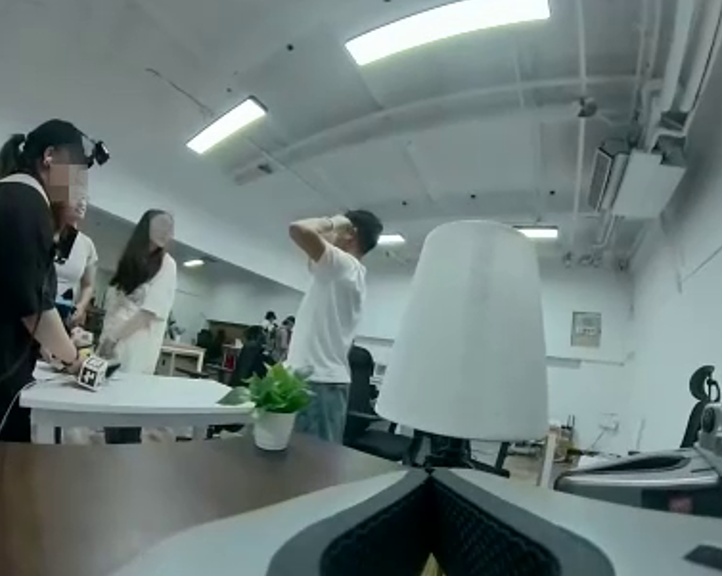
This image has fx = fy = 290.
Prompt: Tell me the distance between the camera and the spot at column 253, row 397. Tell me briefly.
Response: 0.67 meters or so.

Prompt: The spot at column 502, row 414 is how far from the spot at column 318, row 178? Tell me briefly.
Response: About 4.44 meters, straight-line.

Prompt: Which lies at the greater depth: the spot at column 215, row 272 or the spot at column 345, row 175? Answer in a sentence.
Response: It would be the spot at column 215, row 272.

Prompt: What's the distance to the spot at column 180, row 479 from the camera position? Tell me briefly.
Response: 0.42 meters from the camera.

